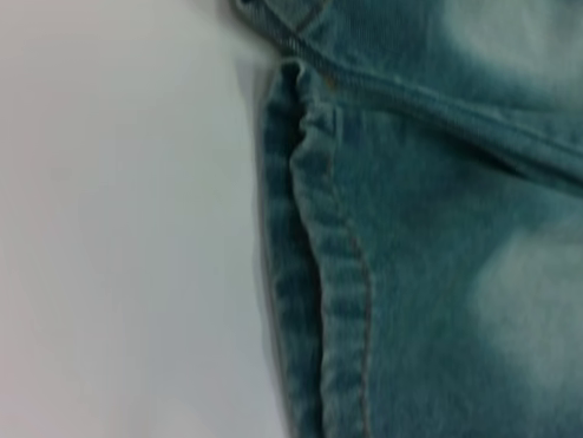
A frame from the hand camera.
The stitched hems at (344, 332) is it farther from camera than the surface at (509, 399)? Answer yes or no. no
